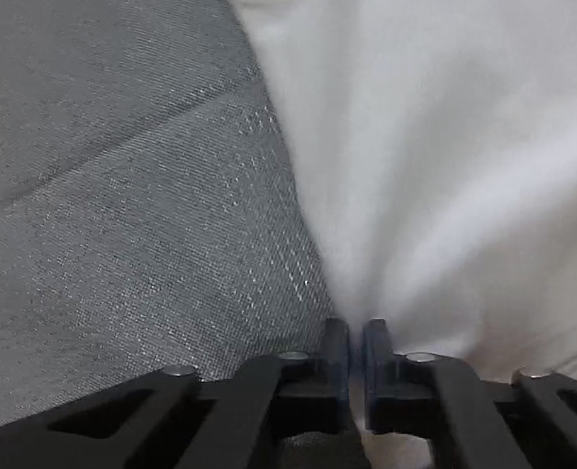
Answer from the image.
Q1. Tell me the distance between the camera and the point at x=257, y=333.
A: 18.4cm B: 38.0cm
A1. A: 18.4cm

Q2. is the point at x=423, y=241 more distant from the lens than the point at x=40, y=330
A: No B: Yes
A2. A: No

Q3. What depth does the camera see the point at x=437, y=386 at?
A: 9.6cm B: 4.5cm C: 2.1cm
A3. A: 9.6cm

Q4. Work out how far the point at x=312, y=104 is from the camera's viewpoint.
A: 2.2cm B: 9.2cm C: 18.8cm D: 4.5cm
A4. C: 18.8cm

